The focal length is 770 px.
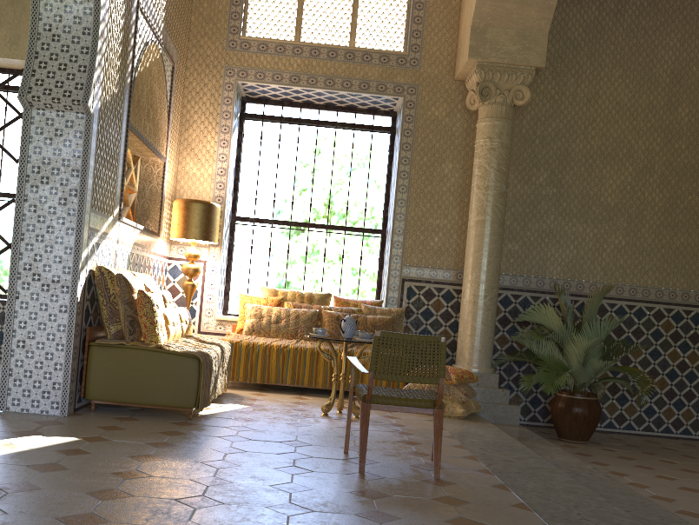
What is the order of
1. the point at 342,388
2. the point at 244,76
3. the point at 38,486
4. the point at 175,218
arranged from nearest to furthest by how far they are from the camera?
the point at 38,486 < the point at 342,388 < the point at 175,218 < the point at 244,76

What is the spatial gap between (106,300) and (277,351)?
3.60 m

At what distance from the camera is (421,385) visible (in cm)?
1063

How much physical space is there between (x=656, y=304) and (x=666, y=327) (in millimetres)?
427

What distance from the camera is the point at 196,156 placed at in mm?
12938

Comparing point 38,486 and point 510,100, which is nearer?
point 38,486

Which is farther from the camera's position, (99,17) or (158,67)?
(158,67)

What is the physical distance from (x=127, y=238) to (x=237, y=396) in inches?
104

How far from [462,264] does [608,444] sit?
3.69 m

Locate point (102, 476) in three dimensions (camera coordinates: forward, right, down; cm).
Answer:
(544, -178, 155)

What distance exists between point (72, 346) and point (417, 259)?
6.68 metres

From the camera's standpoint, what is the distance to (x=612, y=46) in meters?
13.4

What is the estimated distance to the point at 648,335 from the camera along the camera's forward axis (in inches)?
518

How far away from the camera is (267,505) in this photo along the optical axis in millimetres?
5097

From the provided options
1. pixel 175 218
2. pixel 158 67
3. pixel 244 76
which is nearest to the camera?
pixel 158 67

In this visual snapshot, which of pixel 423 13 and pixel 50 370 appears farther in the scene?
pixel 423 13

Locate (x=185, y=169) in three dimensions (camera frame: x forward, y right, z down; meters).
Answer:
(12.91, -2.74, -1.54)

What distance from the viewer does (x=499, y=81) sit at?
40.2 feet

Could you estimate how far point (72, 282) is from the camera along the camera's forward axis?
777 centimetres

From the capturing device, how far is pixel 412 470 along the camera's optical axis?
6666 mm

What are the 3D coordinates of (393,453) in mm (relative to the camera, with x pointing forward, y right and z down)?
(7399, 431, 1857)

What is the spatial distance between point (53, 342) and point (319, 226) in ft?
22.4

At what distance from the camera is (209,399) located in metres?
8.80
